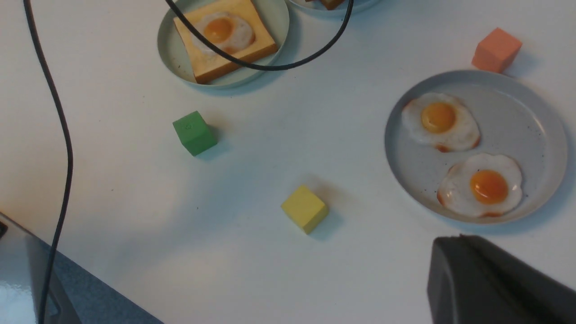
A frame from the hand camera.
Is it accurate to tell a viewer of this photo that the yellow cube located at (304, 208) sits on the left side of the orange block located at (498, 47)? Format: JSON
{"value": "yes"}
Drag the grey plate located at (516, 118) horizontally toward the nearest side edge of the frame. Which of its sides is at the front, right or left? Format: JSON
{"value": "right"}
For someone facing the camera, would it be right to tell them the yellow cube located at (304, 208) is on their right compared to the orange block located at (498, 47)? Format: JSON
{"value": "yes"}
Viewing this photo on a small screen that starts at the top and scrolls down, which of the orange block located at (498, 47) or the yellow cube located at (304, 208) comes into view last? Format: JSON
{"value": "the yellow cube"}
